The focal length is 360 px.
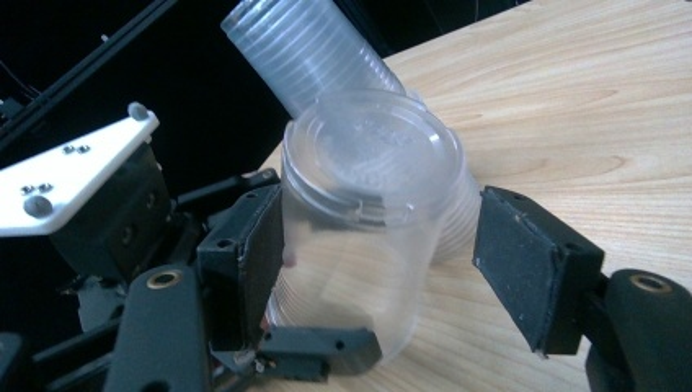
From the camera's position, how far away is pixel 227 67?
97.9 cm

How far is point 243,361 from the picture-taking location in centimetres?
12.4

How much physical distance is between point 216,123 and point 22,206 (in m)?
0.947

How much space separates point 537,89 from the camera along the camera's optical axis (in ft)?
0.944

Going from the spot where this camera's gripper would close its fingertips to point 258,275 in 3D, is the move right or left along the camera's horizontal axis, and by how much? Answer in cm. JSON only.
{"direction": "left", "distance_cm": 2.9}

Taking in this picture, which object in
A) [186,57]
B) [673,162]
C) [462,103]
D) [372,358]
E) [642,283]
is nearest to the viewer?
[642,283]

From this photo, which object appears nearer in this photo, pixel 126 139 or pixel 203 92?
pixel 126 139

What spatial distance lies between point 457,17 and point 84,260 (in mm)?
1606

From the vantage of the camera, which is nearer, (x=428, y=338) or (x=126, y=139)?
(x=126, y=139)

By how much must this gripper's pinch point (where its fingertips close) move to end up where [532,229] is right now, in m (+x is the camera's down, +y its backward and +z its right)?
(0.001, 0.036, 0.032)

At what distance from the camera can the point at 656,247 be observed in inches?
6.28

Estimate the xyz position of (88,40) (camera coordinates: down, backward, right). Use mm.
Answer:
(-387, -875, -638)

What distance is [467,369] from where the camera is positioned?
17.7 centimetres

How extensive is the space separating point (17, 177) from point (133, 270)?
5.5 centimetres

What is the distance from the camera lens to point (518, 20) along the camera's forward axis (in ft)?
1.265

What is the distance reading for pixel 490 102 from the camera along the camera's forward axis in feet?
1.040

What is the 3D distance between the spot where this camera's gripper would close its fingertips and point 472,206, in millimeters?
129

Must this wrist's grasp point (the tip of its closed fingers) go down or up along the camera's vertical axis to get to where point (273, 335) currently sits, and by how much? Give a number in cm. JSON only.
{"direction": "down", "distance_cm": 4.3}

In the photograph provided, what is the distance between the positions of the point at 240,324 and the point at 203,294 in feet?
0.037

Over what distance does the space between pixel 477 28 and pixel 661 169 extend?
1.067 ft

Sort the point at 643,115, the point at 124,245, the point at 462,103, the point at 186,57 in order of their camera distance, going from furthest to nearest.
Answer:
the point at 186,57
the point at 462,103
the point at 643,115
the point at 124,245

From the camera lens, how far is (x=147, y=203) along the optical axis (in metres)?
0.163

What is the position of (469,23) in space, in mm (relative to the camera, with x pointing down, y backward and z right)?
(-705, -1447, 507)

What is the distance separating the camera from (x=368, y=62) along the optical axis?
0.585 ft

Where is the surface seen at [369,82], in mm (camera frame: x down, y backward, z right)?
(-56, -177, 12)

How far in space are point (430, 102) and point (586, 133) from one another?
18.6 cm
